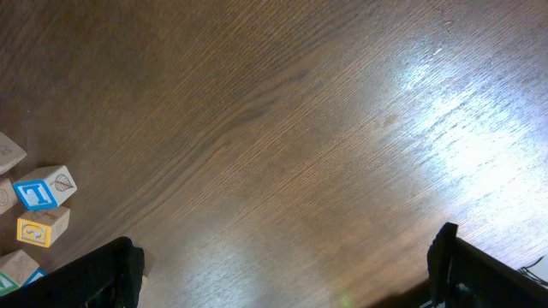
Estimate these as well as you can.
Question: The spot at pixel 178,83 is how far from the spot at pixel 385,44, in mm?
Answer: 183 millimeters.

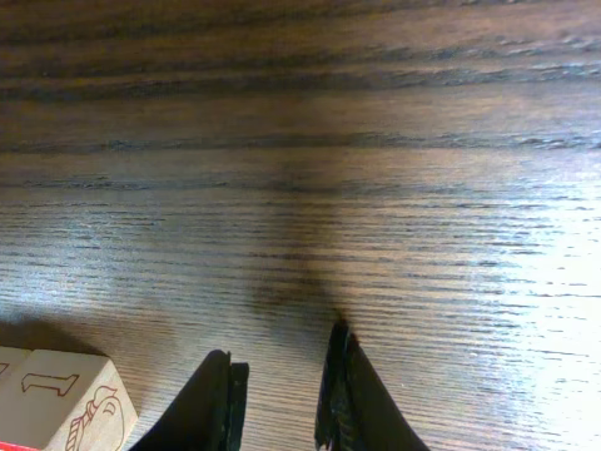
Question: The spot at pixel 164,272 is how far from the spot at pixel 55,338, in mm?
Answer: 54 millimeters.

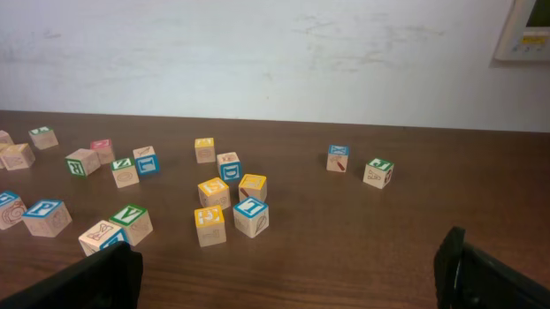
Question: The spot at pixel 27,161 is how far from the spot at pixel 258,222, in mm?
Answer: 418 millimeters.

